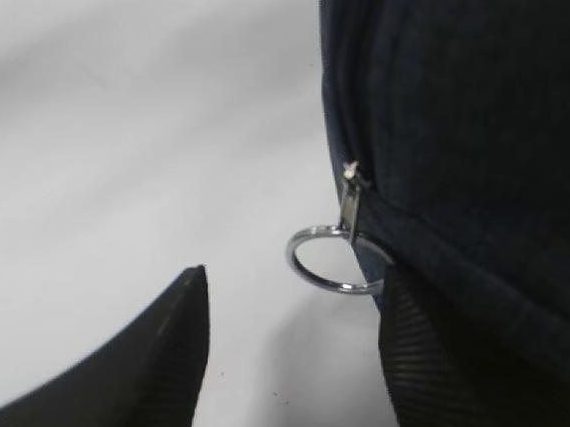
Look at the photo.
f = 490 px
**Question:** Judging by depth only, is the surface at (49, 210) nearer to the viewer than the surface at (234, 400)? Reply YES or NO.
**Answer:** NO

**Question:** What's the depth to the surface at (221, 110) in inches? Just the number.
**Answer:** 11.0

**Question:** The surface at (196, 158) — depth in inches? Just the number.
**Answer:** 10.1

**Question:** What's the depth to the surface at (9, 209) in inches? Just the number.
**Answer:** 10.1

**Question:** In terms of depth, which comes first from the camera: the surface at (251, 295) or the surface at (222, 99)?
**Answer:** surface at (251, 295)

**Question:** For the log: distance between the surface at (9, 209) and the surface at (222, 99) in inches? Just the number.
**Answer:** 4.9

